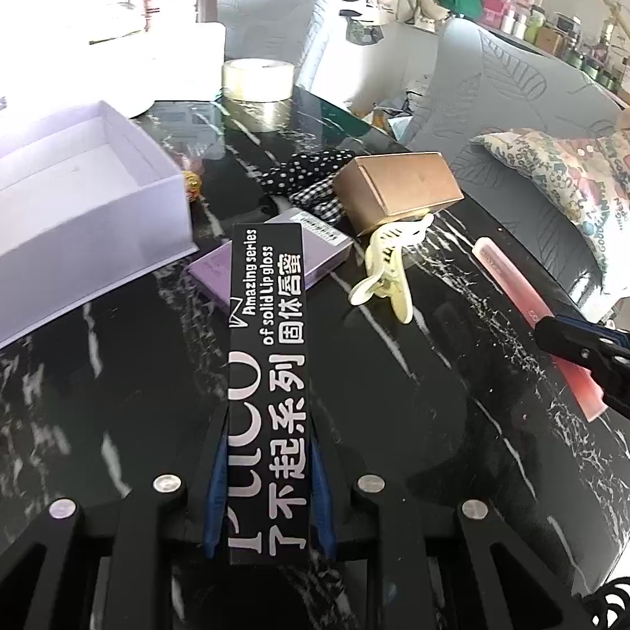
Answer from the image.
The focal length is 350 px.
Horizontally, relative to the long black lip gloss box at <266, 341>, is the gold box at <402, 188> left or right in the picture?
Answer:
Right.
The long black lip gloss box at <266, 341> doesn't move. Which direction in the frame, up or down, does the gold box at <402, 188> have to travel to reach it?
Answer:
Down.
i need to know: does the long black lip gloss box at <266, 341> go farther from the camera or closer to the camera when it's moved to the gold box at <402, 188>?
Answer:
Farther.
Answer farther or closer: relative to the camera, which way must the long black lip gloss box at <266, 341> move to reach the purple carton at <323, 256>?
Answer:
Farther.
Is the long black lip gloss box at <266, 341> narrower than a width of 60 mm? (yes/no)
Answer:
Yes.
